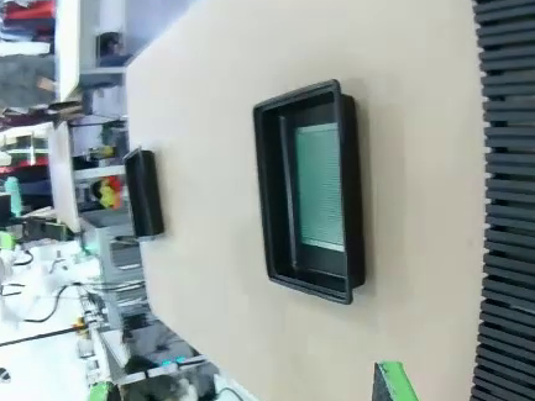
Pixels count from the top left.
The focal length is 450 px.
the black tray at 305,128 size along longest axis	19 cm.
